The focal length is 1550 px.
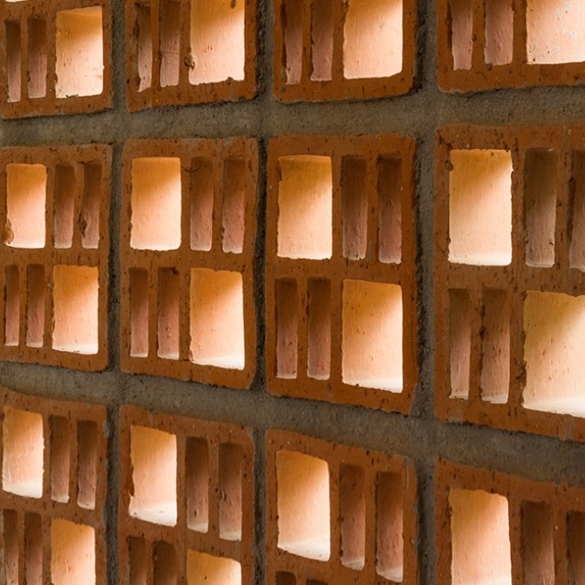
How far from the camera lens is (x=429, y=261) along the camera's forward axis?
38.0 inches

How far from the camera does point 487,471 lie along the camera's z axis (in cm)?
93

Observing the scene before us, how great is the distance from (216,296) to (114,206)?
11 cm

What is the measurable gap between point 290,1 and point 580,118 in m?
0.25

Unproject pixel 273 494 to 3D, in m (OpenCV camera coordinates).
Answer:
(-0.01, 0.14, 1.05)

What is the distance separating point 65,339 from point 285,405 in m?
0.24

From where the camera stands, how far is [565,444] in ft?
2.92

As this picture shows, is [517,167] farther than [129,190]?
No

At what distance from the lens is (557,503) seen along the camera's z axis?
35.0 inches

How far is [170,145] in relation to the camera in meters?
1.12

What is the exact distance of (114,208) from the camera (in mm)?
1159

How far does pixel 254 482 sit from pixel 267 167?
0.71 ft

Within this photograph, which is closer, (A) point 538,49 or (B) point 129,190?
(A) point 538,49

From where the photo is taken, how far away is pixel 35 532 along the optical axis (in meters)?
1.22

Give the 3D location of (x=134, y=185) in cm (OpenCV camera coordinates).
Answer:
(-12, -8, 115)

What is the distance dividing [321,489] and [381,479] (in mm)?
98

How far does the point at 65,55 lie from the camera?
47.8 inches

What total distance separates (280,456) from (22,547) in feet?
0.93

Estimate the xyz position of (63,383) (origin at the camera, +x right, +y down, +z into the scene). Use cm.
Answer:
(-18, 7, 120)

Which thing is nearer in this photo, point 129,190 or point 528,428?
point 528,428

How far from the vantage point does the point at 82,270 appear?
1222mm
